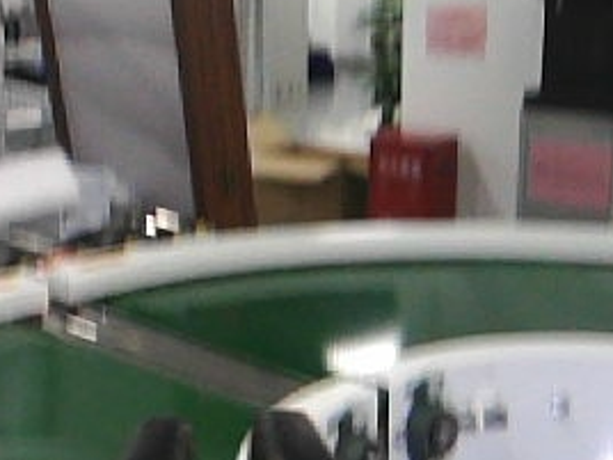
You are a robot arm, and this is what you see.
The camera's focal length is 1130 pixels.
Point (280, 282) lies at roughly 1.6 m from the camera.
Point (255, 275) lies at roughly 1.6 m from the camera.
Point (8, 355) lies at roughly 1.2 m from the camera.
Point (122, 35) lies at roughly 2.1 m from the camera.
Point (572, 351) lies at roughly 1.2 m from the camera.
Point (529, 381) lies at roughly 1.2 m from the camera.
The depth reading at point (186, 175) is 2.1 m.
